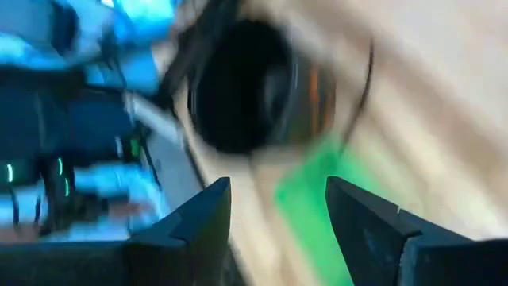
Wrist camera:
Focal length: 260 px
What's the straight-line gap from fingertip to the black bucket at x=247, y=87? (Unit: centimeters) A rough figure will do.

32 centimeters

